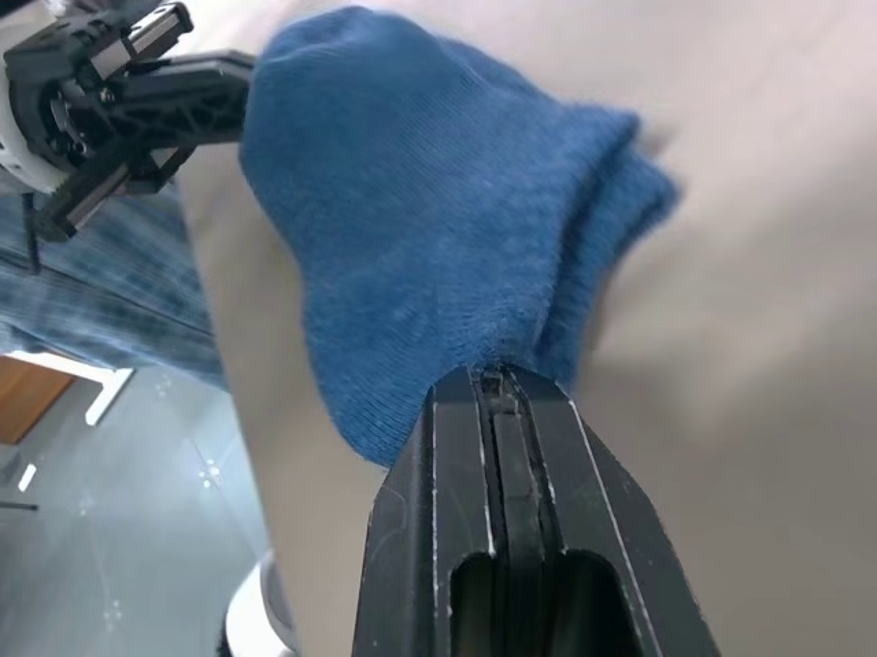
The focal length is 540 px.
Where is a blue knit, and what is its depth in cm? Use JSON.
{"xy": [439, 247], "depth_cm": 12.2}
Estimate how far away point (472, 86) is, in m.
0.14
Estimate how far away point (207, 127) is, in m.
0.20
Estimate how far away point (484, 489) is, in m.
0.06
